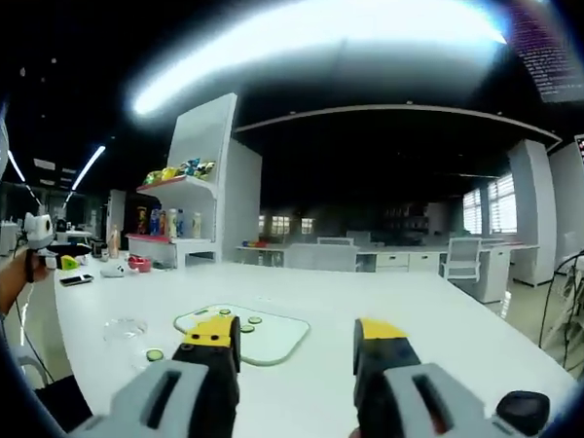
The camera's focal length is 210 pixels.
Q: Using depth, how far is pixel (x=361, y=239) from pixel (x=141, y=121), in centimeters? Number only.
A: 454.6
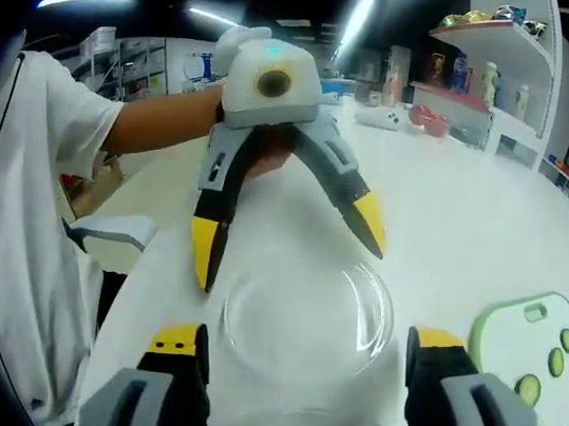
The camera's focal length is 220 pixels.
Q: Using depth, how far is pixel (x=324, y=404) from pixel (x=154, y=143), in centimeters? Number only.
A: 34.7
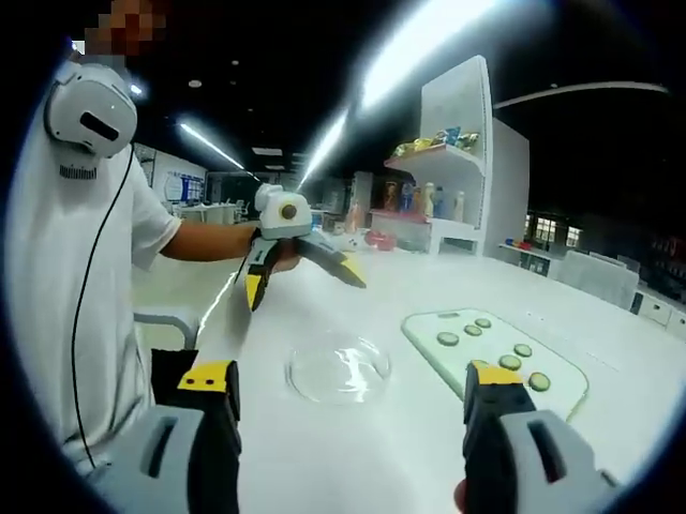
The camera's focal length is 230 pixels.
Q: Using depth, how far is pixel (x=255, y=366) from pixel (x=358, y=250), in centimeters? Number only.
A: 73.4
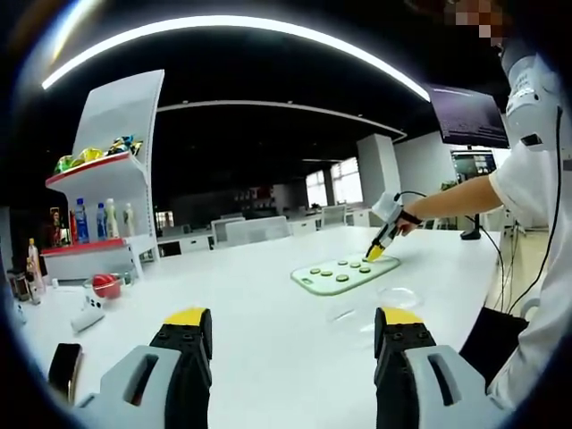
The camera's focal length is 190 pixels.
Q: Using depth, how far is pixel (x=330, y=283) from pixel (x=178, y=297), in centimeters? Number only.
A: 38.9
